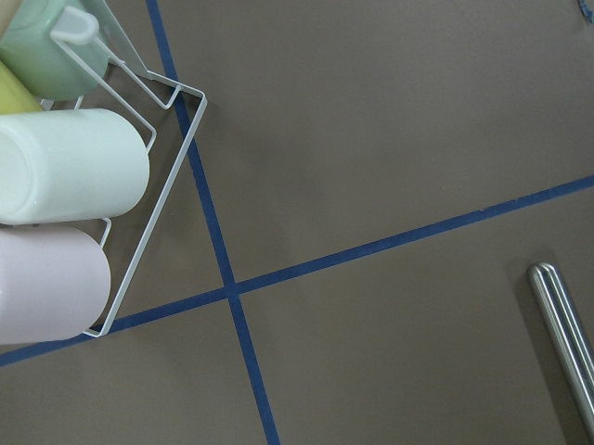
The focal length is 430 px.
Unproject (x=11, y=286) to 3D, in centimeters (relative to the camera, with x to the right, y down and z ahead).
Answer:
(-14.3, 3.1, 21.5)

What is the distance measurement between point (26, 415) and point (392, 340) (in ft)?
1.022

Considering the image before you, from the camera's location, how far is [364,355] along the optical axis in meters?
0.369

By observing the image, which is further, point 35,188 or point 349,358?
point 349,358

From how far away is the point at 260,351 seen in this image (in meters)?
0.367

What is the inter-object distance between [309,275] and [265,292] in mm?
40

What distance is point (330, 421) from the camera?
0.361 m

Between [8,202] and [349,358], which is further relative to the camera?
[349,358]

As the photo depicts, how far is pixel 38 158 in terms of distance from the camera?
0.221 metres

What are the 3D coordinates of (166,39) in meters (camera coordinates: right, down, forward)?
(-0.122, -0.174, 0.403)

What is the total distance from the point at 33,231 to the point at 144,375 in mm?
168

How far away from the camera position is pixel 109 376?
0.361 metres

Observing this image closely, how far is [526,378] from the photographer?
369mm

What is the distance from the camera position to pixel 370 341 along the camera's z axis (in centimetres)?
37.0

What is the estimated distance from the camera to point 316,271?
1.239 feet

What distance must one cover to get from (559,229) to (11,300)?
0.418m

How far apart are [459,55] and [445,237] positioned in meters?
0.176

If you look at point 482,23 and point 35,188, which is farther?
point 482,23

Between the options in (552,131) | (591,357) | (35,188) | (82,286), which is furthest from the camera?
(552,131)

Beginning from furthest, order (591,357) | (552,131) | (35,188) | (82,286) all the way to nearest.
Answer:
(552,131) > (591,357) > (82,286) > (35,188)

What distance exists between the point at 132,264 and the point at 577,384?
38.6cm

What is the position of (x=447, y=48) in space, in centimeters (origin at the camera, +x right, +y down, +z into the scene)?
(14.3, -16.8, 41.0)

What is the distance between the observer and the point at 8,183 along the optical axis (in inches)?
8.79
